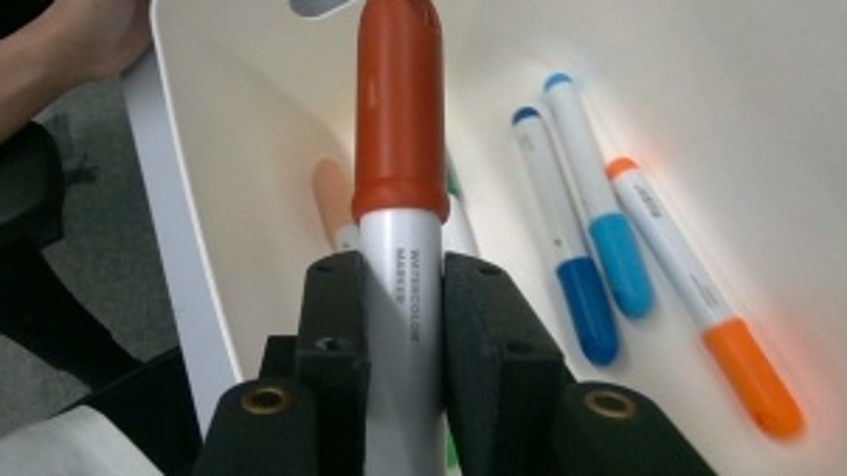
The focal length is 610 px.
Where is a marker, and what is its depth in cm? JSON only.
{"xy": [727, 336], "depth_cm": 23.9}
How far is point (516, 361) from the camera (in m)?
0.07
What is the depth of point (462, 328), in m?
0.09
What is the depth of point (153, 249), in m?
1.24
